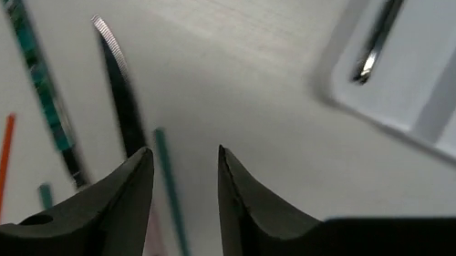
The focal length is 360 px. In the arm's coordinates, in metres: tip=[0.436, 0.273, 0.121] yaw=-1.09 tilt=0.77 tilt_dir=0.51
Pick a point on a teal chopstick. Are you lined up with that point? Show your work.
Teal chopstick: pixel (160, 133)
Where the gripper would land if lowered straight down: (195, 122)
Error right in the image ≈ -0.025 m
Error up in the image ≈ -0.007 m
Image right, in the arm's axes = (cos(yaw), sin(yaw)) = (cos(-1.09), sin(-1.09)) = (0.462, -0.887)
Image up, in the arm's axes = (-sin(yaw), cos(yaw)) = (0.887, 0.462)
Move = error right × image right + error up × image up = -0.025 × (0.462, -0.887) + (-0.007) × (0.887, 0.462) = (-0.018, 0.019) m
Target = tip + move = (0.436, 0.273) + (-0.018, 0.019) = (0.418, 0.292) m
Distance to move = √((-0.018)² + 0.019²) = 0.026 m
Lined up (within 0.02 m)? 0.026 ≥ 0.02, so no
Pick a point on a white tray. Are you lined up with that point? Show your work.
White tray: pixel (428, 92)
Where the gripper would land if lowered straight down: (195, 122)
Error right in the image ≈ 0.160 m
Error up in the image ≈ 0.024 m
Image right, in the arm's axes = (cos(yaw), sin(yaw)) = (cos(-1.09), sin(-1.09)) = (0.462, -0.887)
Image up, in the arm's axes = (-sin(yaw), cos(yaw)) = (0.887, 0.462)
Move = error right × image right + error up × image up = 0.160 × (0.462, -0.887) + 0.024 × (0.887, 0.462) = (0.095, -0.131) m
Target = tip + move = (0.436, 0.273) + (0.095, -0.131) = (0.531, 0.142) m
Distance to move = √(0.095² + (-0.131)²) = 0.162 m
Lined up (within 0.02 m)? 0.162 ≥ 0.02, so no
